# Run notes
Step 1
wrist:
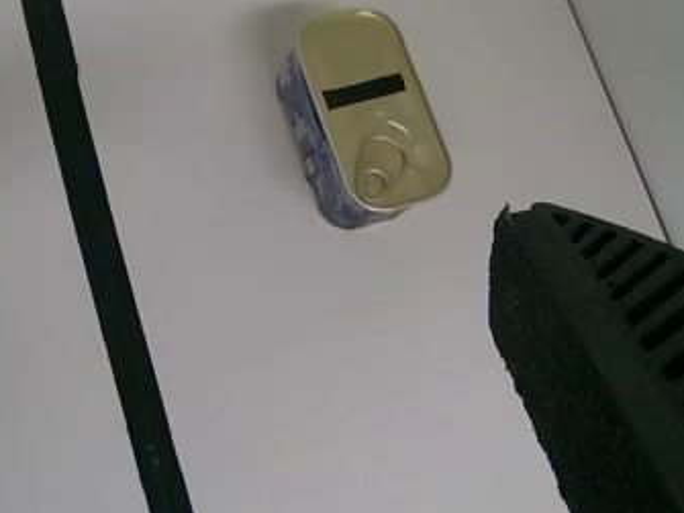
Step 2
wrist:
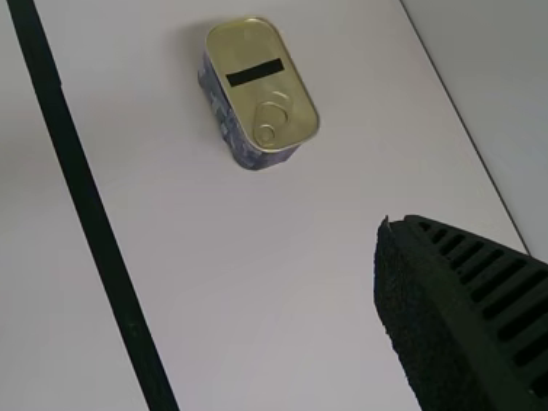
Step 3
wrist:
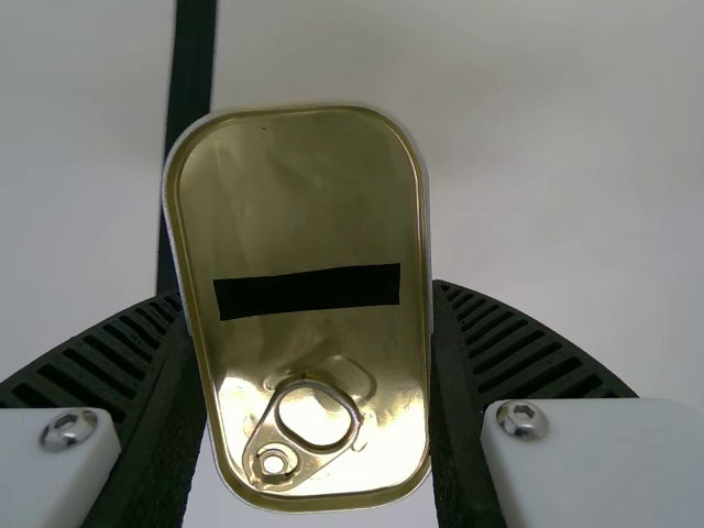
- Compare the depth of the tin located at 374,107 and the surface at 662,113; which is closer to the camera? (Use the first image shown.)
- The tin located at 374,107.
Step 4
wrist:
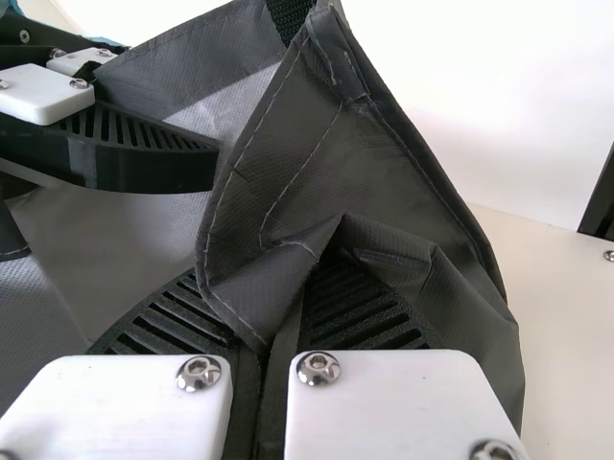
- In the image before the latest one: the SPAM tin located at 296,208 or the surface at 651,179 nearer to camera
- The SPAM tin located at 296,208.
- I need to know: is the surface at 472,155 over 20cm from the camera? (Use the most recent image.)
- Yes.
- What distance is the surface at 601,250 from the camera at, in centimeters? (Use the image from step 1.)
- ~10.3cm.
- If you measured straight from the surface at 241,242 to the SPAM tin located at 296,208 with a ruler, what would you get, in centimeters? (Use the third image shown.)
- ~1.4cm.
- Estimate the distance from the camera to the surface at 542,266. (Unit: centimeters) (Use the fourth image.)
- ~41.3cm.
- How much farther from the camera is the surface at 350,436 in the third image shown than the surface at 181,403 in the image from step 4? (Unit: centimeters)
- 4.1cm.
